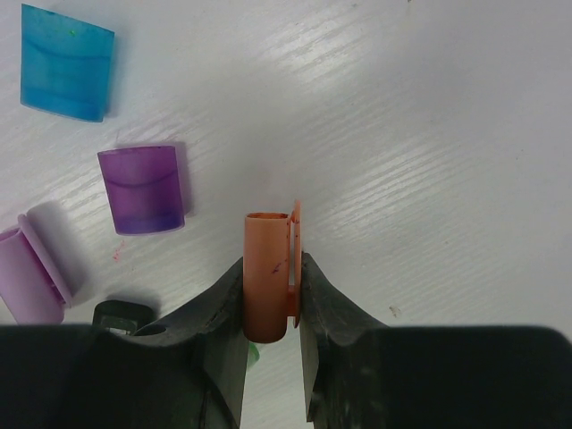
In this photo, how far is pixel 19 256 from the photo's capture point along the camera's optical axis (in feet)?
0.409

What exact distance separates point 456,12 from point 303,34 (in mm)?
56

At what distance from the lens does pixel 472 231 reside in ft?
0.510

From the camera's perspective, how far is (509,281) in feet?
0.544

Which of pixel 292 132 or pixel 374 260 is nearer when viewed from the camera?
pixel 292 132

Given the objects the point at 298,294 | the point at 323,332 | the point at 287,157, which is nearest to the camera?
the point at 323,332

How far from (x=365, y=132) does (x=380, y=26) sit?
38 mm

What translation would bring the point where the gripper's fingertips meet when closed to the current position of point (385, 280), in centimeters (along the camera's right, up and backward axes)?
(4.9, -0.9, -1.0)

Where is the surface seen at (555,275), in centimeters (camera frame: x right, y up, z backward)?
(12.8, -2.8, -16.7)

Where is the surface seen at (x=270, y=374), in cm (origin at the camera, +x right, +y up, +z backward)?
(-0.8, -7.7, -17.0)

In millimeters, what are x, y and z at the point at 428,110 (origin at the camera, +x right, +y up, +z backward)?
(55, 42, -137)

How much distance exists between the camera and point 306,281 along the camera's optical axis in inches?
4.36

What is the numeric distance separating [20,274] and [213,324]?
0.092m

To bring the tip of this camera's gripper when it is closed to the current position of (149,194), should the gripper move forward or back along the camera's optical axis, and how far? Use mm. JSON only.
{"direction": "back", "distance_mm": 23}

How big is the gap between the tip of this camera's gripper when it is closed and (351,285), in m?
0.037

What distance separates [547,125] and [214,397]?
0.159 metres

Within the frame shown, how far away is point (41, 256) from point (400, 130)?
146 mm

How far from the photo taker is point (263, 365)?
16.9cm

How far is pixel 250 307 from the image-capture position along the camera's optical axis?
0.112 m

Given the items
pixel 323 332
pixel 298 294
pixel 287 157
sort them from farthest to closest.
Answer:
pixel 287 157 → pixel 298 294 → pixel 323 332

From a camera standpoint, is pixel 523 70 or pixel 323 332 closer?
pixel 323 332

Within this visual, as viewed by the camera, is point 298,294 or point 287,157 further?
point 287,157

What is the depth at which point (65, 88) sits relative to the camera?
0.373 feet

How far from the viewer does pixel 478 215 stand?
0.153 meters

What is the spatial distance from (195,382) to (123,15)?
0.390ft

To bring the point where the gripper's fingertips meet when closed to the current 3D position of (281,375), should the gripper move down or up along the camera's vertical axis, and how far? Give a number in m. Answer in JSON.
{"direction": "down", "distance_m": 0.058}

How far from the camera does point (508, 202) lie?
6.01 inches
